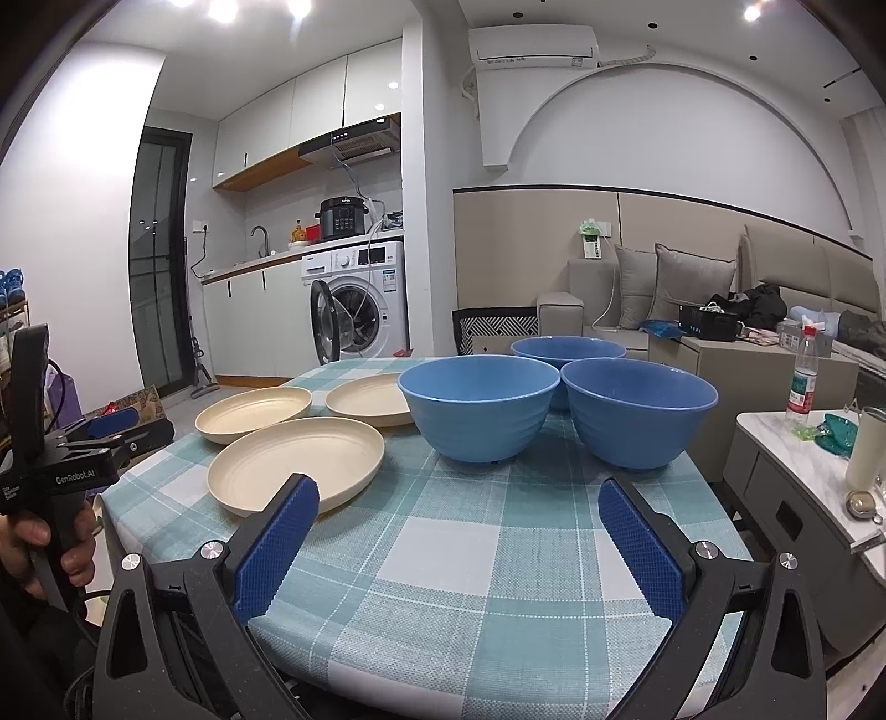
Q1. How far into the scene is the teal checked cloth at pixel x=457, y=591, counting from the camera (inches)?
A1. Roughly 7.4 in.

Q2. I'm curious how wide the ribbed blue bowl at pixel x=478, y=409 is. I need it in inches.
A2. Roughly 5.0 in.

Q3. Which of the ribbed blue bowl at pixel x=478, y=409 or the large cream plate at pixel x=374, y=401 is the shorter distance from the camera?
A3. The ribbed blue bowl.

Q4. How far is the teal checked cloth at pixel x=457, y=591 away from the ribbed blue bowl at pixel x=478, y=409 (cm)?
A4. Roughly 14.4 cm.

